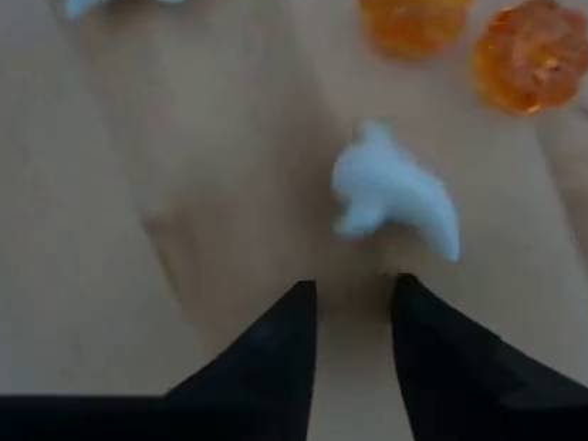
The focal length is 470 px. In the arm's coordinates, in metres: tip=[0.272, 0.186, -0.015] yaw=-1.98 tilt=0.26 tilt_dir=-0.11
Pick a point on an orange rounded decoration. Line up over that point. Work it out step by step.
Orange rounded decoration: pixel (531, 50)
Where the gripper would land: (354, 295)
Error right in the picture ~ 0.034 m
Error up in the picture ~ 0.053 m
Picture right, in the arm's axes = (cos(yaw), sin(yaw)) = (cos(-1.98), sin(-1.98)) = (-0.398, -0.917)
Picture up, in the arm's axes = (-sin(yaw), cos(yaw)) = (0.917, -0.398)
Move = error right * picture right + error up * picture up = 0.034 * (-0.398, -0.917) + 0.053 * (0.917, -0.398) = (0.035, -0.052) m
Goal = tip + move = (0.272, 0.186) + (0.035, -0.052) = (0.307, 0.134) m
Length of the move = sqrt(0.035**2 + (-0.052)**2) = 0.063 m
Lined up before moving (within 0.02 m)? 0.063 >= 0.02, so no
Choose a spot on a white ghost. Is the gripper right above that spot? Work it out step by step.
White ghost: pixel (387, 191)
Where the gripper would land: (354, 295)
Error right in the picture ~ 0.006 m
Error up in the picture ~ 0.026 m
Picture right, in the arm's axes = (cos(yaw), sin(yaw)) = (cos(-1.98), sin(-1.98)) = (-0.398, -0.917)
Picture up, in the arm's axes = (-sin(yaw), cos(yaw)) = (0.917, -0.398)
Move = error right * picture right + error up * picture up = 0.006 * (-0.398, -0.917) + 0.026 * (0.917, -0.398) = (0.021, -0.016) m
Goal = tip + move = (0.272, 0.186) + (0.021, -0.016) = (0.293, 0.170) m
Length of the move = sqrt(0.021**2 + (-0.016)**2) = 0.026 m
Lined up (within 0.02 m)? 0.026 >= 0.02, so no
